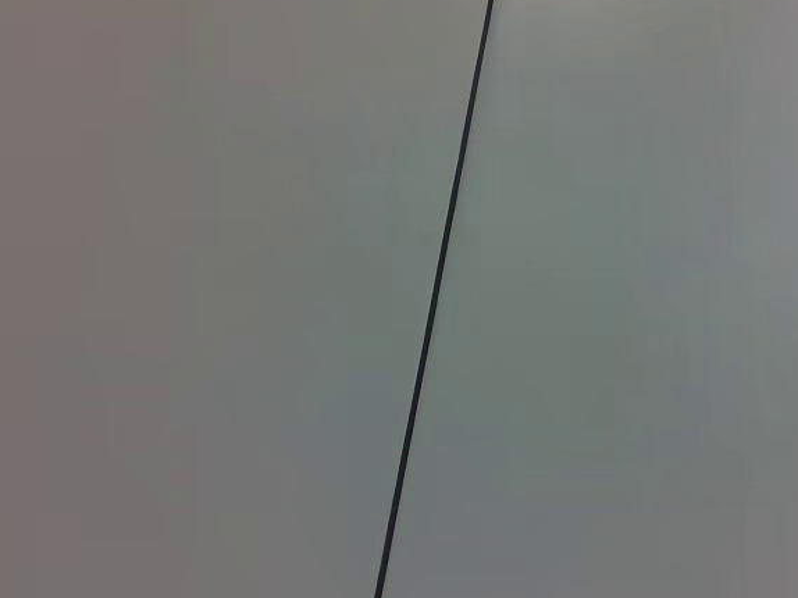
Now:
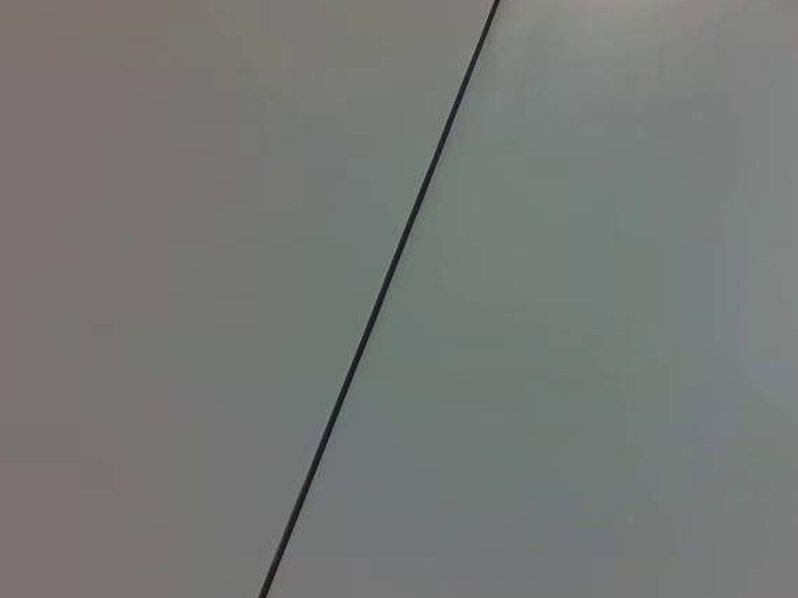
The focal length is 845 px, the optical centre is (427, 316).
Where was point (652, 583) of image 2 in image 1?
[742, 531]
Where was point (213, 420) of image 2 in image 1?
[298, 445]
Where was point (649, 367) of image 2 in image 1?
[702, 325]
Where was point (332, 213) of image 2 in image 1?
[372, 229]
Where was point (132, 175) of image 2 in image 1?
[178, 226]
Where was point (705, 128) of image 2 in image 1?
[715, 83]
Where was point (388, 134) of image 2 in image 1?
[411, 143]
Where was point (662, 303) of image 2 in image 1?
[703, 261]
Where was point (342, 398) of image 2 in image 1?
[415, 404]
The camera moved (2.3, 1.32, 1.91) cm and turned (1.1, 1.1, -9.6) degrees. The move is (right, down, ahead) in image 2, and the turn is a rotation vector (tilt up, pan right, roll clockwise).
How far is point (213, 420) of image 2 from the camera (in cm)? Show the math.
Match in image 1: (298, 445)
Lens distortion: small
Corrected for the turn = (298, 445) rotated by (-1.1, -1.1, 9.6) degrees = (260, 437)
Disparity in x = 260 - 213 = 47 px
Pixels from centre = 260 - 427 = -167 px
Depth = (focal length * move right - pixels from centre * move ahead) / disparity = (845 * 2.3 - (-167) * 1.91) / 47 = (1943.5 - (-318.97)) / 47 = 2262.47 / 47 = 48.1 cm
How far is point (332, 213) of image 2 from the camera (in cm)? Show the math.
Match in image 1: (372, 229)
Lens distortion: small
Corrected for the turn = (372, 229) rotated by (-1.1, -1.1, 9.6) degrees = (370, 236)
Disparity in x = 370 - 332 = 38 px
Pixels from centre = 370 - 427 = -57 px
Depth = (focal length * move right - pixels from centre * move ahead) / disparity = (845 * 2.3 - (-57) * 1.91) / 38 = (1943.5 - (-108.87)) / 38 = 2052.37 / 38 = 54.0 cm
